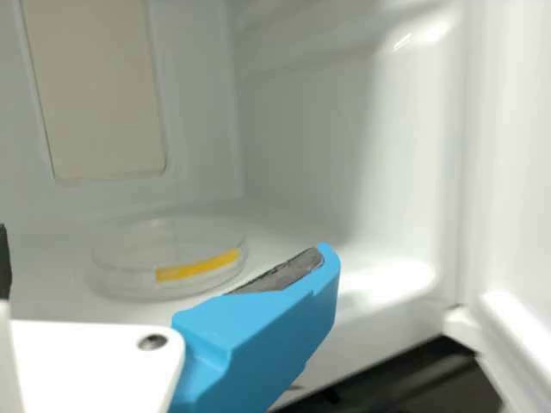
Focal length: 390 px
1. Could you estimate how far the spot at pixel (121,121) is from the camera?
13.7 in
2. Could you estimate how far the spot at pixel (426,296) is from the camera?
8.0 in
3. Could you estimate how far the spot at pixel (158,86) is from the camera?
13.9 in
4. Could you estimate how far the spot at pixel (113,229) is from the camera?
13.8 in
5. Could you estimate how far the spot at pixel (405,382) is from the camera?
7.8 in
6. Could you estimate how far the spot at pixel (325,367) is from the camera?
7.2 in
